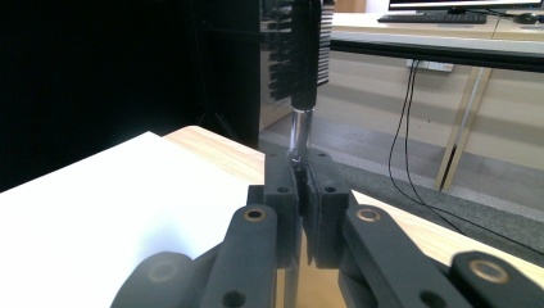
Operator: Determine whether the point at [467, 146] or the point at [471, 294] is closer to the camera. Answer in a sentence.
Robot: Of the point at [467, 146] and the point at [471, 294], the shallower in depth is the point at [471, 294].
